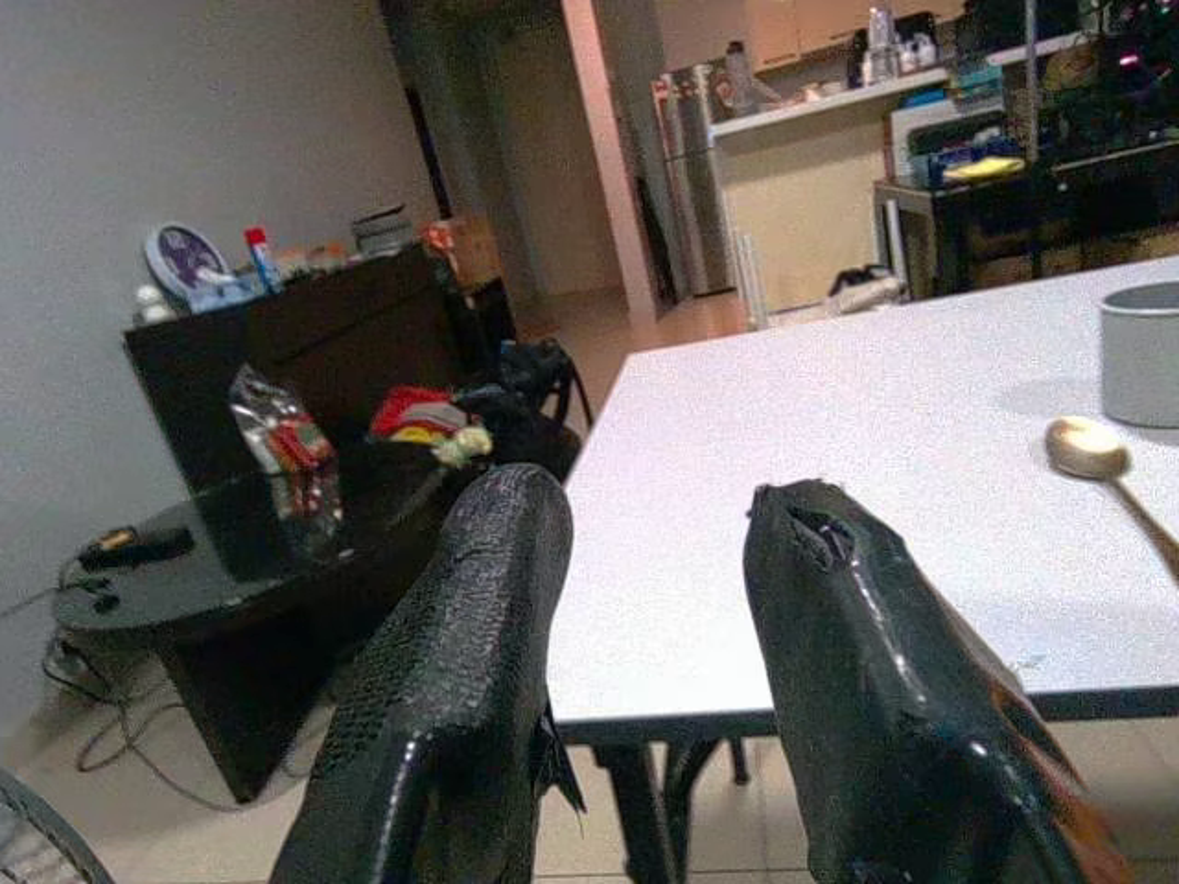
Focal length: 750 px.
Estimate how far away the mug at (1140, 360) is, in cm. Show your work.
Real size: about 8.9 cm
Endpoints: (1140, 288), (1140, 424)
Apparent size = 424 - 288 = 136 px
Depth = focal length * real size / apparent size = 750 * 8.9 / 136 = 49.1 cm
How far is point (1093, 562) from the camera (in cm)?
36.2
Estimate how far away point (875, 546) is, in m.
0.070
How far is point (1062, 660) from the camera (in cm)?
31.2
